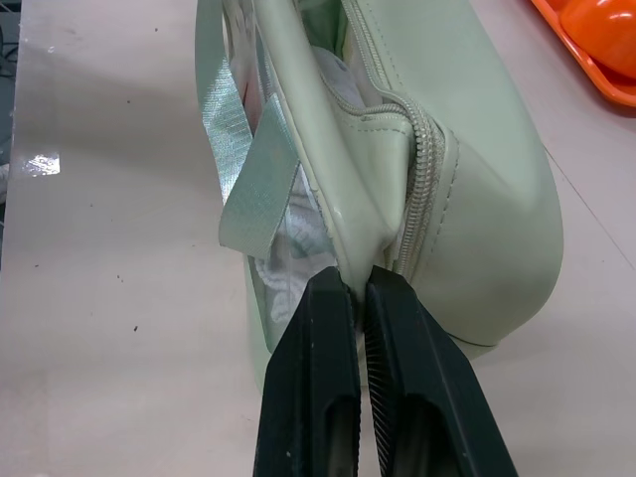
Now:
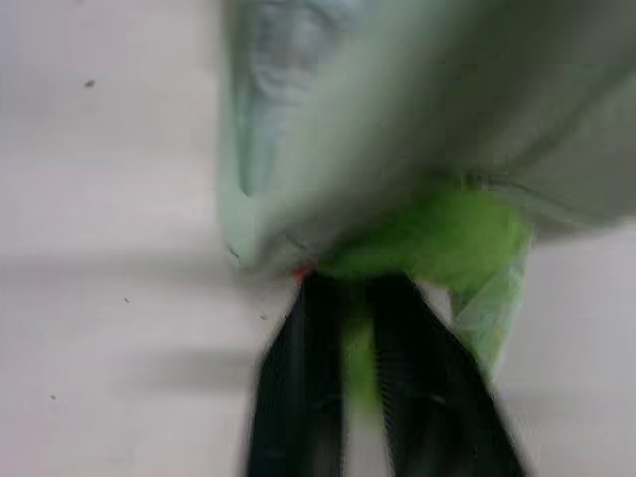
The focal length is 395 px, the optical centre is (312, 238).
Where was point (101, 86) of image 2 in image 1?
[153, 307]
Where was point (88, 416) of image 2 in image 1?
out of view
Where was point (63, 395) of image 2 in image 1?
out of view
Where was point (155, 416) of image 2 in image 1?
out of view
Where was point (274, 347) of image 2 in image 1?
on the gripper
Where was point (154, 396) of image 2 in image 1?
out of view
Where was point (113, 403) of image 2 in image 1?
out of view
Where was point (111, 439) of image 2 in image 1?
out of view
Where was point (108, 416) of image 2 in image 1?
out of view
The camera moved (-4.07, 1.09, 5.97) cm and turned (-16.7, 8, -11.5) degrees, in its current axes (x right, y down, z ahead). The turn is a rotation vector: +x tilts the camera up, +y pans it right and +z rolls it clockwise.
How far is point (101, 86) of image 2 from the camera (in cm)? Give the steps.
Match in image 1: (153, 307)
Lens distortion: small
Without the rotation = (153, 307) rotated by (16.7, -8, 11.5) degrees = (84, 151)
Disparity in y = 151 − 86 = 65 px
Pixels from centre = 151 − 238 = -87 px
Depth = (focal length × move down − pixels from centre × move ahead) / disparity = (395 × 1.09 − (-87) × 5.97) / 65 = (430.55 − (-519.39)) / 65 = 949.94 / 65 = 14.6 cm
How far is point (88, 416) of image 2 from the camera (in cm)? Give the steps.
Match in image 1: out of view, so can't triangulate
Depth by eye ≈ 12.4 cm
